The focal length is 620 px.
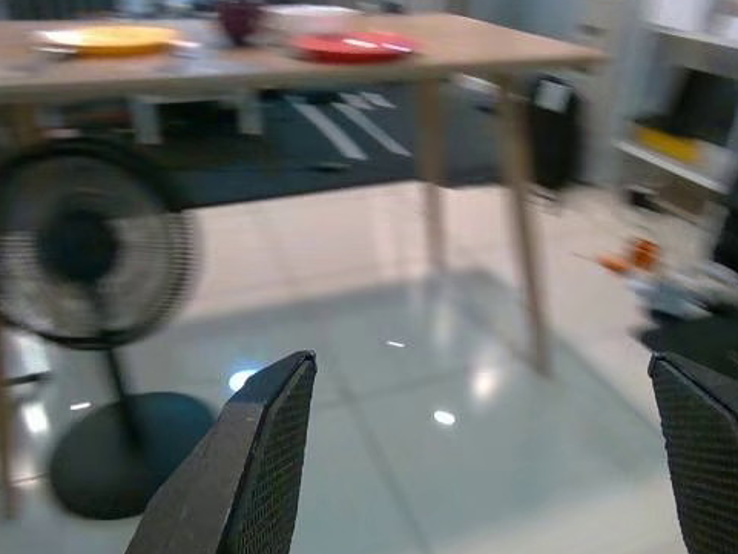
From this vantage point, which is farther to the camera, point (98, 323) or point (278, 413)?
point (98, 323)

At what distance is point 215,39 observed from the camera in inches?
43.79

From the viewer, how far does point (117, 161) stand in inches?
38.22

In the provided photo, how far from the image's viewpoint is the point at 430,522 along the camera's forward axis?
1.025m

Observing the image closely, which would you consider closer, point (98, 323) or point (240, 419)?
point (240, 419)

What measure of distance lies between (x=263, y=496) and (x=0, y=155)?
39.17 inches

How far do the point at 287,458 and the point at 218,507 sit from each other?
0.020 metres

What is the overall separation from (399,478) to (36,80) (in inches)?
32.79

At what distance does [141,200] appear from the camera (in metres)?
1.006

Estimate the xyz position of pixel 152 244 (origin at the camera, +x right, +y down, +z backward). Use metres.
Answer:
(-0.341, -0.051, -1.013)

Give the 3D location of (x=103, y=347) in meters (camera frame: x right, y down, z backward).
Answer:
(-0.399, 0.106, -0.965)

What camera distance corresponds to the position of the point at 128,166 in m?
0.977

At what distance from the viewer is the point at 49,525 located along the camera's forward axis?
3.469 ft

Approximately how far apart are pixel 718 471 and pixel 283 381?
0.064 m

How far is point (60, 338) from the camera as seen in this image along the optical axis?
93.9 cm

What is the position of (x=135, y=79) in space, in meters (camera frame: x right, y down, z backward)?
(-0.308, -0.262, -0.852)

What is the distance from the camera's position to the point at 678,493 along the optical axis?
0.095 metres

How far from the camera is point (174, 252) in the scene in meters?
1.024

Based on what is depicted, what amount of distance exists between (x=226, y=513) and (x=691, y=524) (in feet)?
0.221

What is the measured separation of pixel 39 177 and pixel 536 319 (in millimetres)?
939
